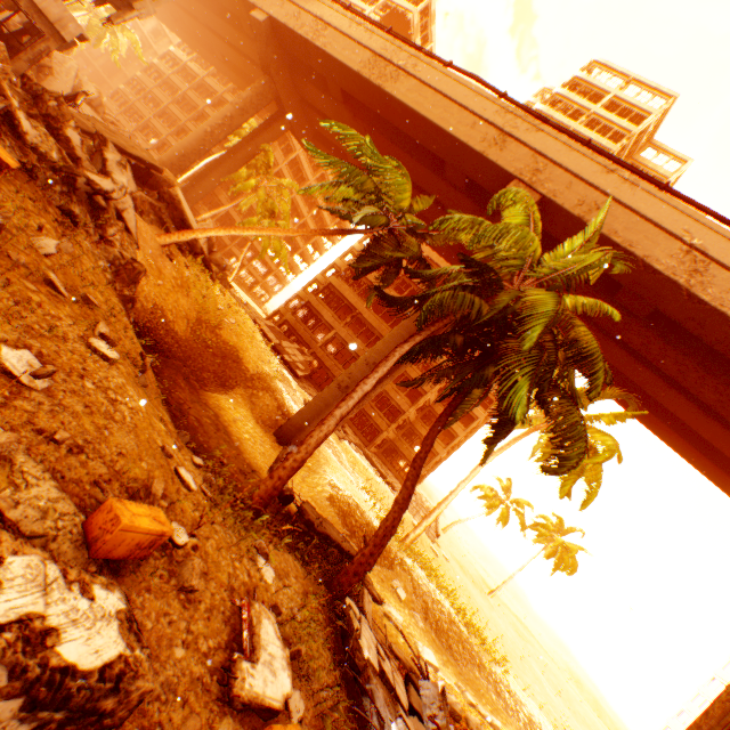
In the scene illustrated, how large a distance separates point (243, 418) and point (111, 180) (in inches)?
430

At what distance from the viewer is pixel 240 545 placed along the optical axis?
222 inches

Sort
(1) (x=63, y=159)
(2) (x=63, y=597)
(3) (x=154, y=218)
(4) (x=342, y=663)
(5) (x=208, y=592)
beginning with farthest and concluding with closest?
(3) (x=154, y=218) → (1) (x=63, y=159) → (4) (x=342, y=663) → (5) (x=208, y=592) → (2) (x=63, y=597)

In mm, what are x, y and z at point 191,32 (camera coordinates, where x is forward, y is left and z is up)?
(43719, 20835, 39825)

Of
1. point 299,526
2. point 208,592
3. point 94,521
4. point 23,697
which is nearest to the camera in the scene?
point 23,697

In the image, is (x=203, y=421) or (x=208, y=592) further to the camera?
(x=203, y=421)

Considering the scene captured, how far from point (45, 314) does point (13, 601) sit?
159 inches

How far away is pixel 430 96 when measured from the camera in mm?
20188

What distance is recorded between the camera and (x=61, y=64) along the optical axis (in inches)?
826

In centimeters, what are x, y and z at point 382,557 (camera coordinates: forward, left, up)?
(1780, -86, -937)

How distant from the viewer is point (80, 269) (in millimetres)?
7242

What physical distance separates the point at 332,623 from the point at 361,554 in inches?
74.2

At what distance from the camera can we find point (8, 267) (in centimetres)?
498

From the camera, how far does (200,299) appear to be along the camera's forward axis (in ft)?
58.6

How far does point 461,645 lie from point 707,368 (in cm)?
1743

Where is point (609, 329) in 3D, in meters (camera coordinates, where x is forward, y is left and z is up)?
(20.00, -13.41, 1.97)

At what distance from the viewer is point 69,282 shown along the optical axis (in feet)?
20.5

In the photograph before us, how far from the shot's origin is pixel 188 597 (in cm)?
412

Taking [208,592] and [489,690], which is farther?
[489,690]

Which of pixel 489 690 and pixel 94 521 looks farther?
pixel 489 690

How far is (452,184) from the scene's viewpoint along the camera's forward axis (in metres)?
22.7

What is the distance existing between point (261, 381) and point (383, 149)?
1837 centimetres

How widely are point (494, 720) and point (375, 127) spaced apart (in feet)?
104
